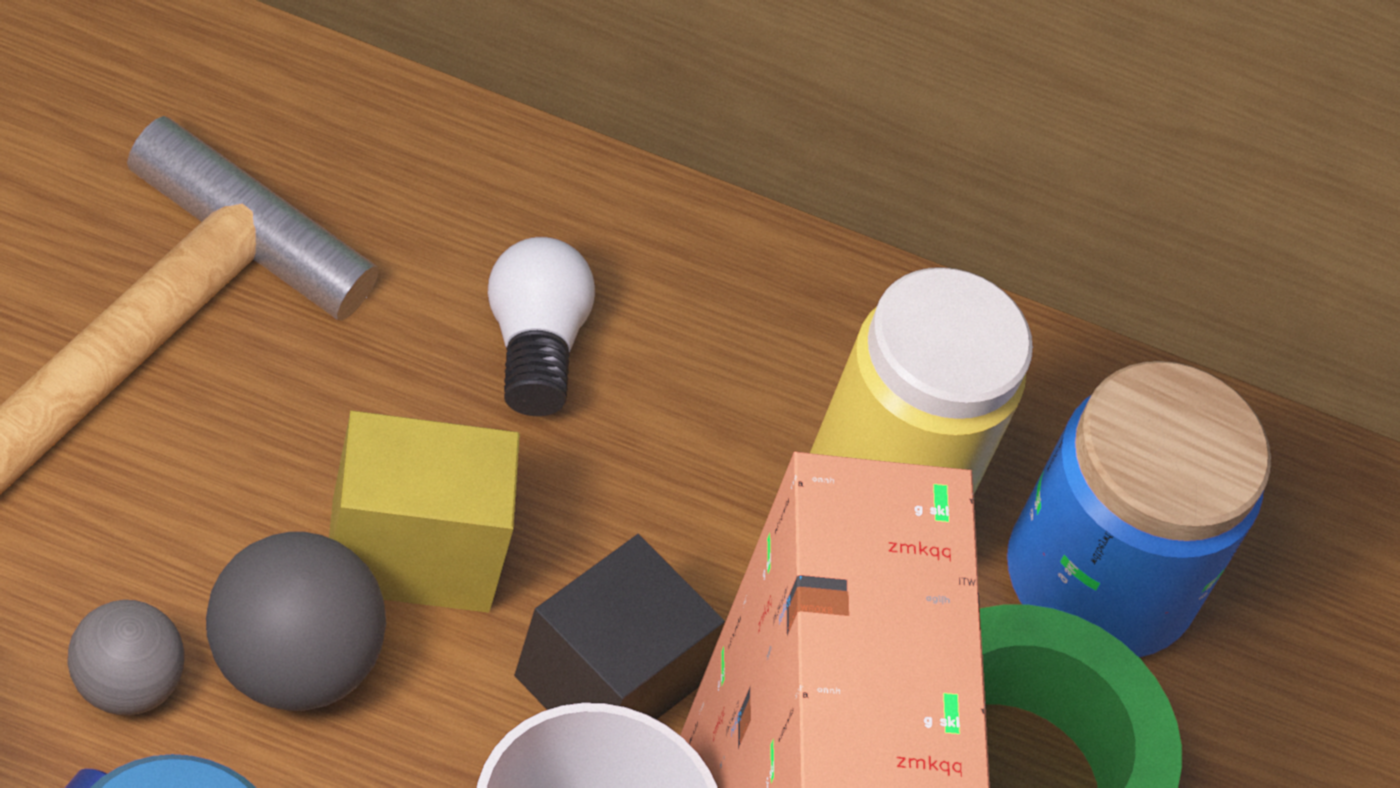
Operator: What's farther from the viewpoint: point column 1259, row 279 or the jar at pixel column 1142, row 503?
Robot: Point column 1259, row 279 is more distant.
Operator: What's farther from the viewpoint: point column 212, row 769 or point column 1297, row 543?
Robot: Point column 1297, row 543 is more distant.
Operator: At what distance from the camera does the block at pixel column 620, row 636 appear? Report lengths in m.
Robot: The block at pixel column 620, row 636 sits about 1.29 m away.
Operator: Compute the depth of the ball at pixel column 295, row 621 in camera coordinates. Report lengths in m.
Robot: Maybe 1.26 m.
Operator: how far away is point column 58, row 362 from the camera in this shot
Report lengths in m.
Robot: Roughly 1.34 m from the viewpoint.
